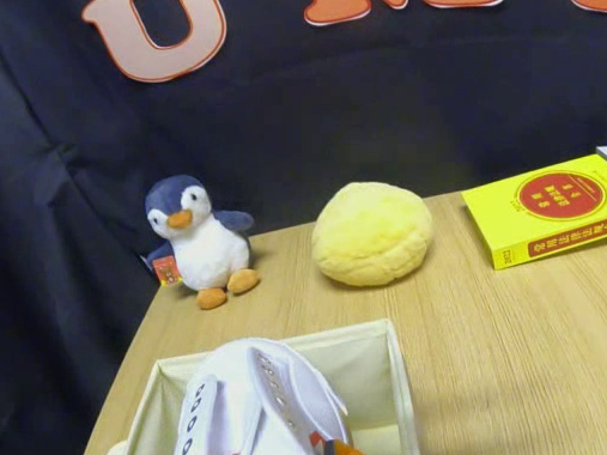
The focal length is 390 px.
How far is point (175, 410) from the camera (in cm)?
27.9
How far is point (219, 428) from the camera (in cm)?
14.4
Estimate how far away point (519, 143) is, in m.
0.62
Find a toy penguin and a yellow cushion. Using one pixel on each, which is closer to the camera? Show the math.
Toy penguin: pixel (198, 230), depth ≈ 55.1 cm
Yellow cushion: pixel (374, 230), depth ≈ 46.6 cm
Comparison: 46.6 < 55.1
Closer: yellow cushion
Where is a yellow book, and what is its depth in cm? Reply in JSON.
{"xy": [570, 204], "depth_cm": 44.6}
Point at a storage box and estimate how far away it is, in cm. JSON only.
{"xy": [352, 353], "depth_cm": 25.3}
